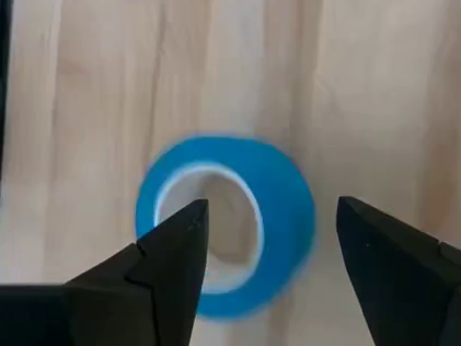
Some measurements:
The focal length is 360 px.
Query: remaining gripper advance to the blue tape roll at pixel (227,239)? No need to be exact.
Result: 22mm in the pointing direction.
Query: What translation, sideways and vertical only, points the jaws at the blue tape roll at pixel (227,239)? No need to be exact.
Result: Slide 15mm to the left and 25mm down.
